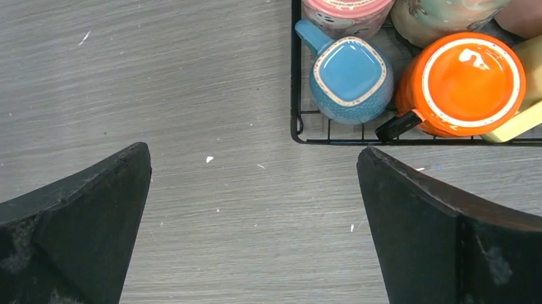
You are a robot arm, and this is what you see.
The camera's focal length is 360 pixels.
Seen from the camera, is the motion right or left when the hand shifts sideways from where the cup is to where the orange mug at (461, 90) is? right
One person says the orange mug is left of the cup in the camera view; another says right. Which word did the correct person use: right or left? right
